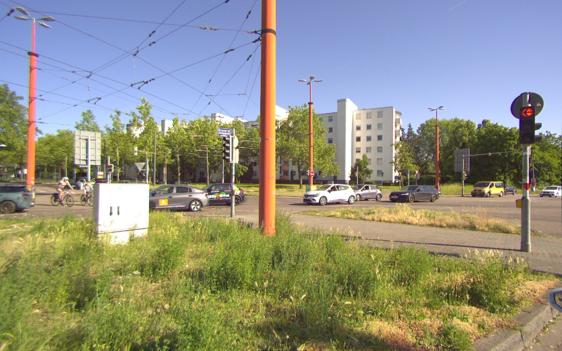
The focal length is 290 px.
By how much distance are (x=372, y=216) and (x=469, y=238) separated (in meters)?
4.45

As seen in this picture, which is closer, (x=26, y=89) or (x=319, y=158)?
(x=26, y=89)

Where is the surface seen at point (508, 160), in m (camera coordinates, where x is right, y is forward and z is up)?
(47.16, 60.36, 3.46)

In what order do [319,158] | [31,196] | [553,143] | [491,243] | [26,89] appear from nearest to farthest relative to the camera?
[491,243] < [31,196] < [26,89] < [319,158] < [553,143]

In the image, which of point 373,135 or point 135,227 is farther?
point 373,135

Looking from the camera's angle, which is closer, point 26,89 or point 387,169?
point 26,89

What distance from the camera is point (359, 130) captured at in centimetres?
7286

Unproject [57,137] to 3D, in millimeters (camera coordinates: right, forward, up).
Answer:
(-47292, 60469, 8112)

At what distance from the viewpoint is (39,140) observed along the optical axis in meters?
70.3

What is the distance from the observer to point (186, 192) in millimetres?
15634

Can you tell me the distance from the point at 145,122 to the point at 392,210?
4198 centimetres

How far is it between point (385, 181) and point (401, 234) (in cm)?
5984

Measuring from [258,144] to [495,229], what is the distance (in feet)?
26.2

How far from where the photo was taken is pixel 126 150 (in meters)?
71.2

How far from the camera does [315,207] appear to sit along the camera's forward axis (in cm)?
1627

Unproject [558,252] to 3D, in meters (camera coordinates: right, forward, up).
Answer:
(5.99, 6.27, -1.58)

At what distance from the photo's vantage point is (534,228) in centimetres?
925

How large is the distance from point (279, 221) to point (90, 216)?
14.2ft

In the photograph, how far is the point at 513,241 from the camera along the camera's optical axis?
7437 millimetres

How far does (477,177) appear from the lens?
57364 mm

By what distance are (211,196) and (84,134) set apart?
70.6 ft

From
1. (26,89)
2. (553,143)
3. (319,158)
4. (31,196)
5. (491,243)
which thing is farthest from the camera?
(553,143)

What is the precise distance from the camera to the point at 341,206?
55.6 ft
